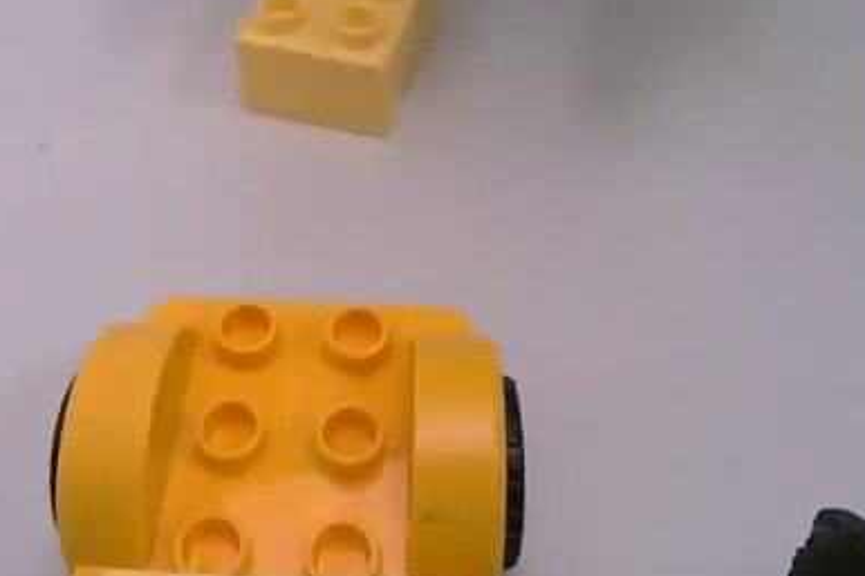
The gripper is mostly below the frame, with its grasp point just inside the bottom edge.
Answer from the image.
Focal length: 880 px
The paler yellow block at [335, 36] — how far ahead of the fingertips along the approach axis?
Close to 4.1 inches.
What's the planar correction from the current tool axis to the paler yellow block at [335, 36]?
Shift 0.3 inches left and 1.3 inches up.
